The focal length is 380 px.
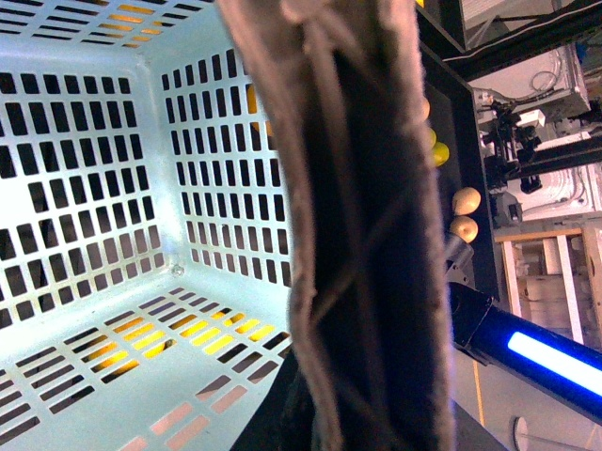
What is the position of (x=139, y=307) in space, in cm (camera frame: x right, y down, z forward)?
(-13.7, 6.6, 31.7)

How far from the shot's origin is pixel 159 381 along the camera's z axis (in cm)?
23.7

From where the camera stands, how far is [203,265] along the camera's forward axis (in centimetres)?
34.0

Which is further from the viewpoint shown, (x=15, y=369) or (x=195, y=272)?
(x=195, y=272)

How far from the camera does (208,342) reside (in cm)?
27.3

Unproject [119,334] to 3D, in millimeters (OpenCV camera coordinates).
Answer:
(-138, 80, 284)

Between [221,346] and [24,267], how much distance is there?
0.149 m

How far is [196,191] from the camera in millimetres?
324

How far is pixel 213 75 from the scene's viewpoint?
27.8 cm

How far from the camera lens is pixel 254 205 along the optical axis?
29.2cm

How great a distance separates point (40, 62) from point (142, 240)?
0.148 meters

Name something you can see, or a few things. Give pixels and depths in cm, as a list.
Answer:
- blue light (546, 351): 31.9 cm

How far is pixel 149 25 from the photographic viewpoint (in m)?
0.250

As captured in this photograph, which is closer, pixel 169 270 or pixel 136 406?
pixel 136 406

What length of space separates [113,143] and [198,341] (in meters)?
0.170

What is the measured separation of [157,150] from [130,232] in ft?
0.243

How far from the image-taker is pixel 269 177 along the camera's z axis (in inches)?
10.91

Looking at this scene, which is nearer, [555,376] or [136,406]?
[136,406]
